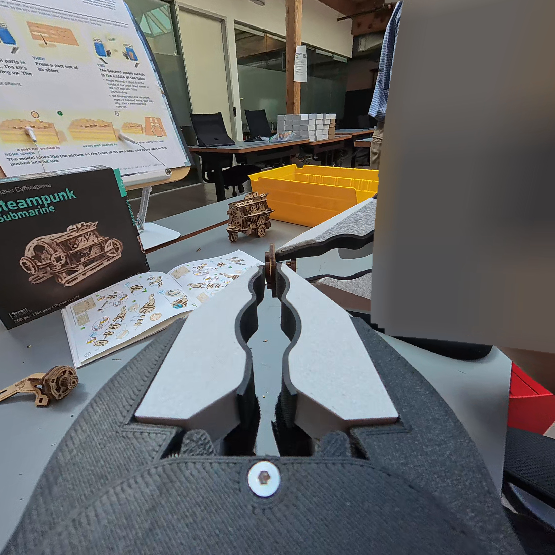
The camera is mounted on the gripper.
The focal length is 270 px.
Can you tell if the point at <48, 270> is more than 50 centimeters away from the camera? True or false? false
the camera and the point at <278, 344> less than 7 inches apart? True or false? false
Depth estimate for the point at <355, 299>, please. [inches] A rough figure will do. 6 inches
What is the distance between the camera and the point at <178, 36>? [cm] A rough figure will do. 414 centimeters
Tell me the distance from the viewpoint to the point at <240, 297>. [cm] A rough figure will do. 11 centimeters
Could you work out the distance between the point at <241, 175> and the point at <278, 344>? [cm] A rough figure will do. 294 centimeters
